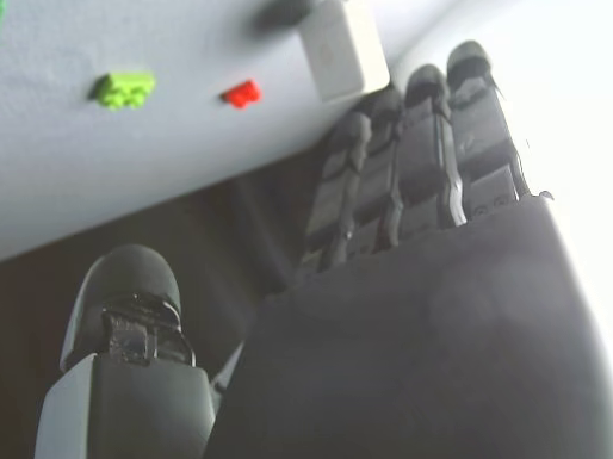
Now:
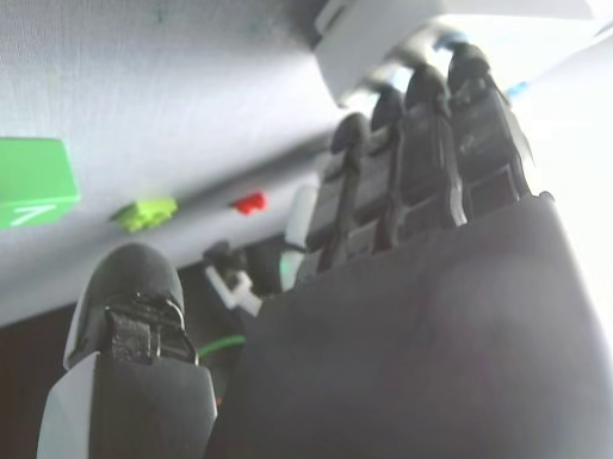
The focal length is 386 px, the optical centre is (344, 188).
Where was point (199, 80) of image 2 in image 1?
out of view
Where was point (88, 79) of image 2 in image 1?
out of view
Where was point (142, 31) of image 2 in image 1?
out of view
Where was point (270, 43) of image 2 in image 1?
out of view
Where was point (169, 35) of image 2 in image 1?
out of view
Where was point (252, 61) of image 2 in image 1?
out of view
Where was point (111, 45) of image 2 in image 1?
out of view
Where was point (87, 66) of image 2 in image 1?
out of view
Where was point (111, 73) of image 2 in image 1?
out of view
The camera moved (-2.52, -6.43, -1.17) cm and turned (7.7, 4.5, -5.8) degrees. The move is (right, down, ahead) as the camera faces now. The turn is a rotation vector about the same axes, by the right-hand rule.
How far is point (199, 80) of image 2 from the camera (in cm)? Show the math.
Same point in image 1: out of view, so can't triangulate
Depth ~ 15.1 cm
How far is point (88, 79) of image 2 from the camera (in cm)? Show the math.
Same point in image 1: out of view, so can't triangulate
Depth ~ 12.4 cm
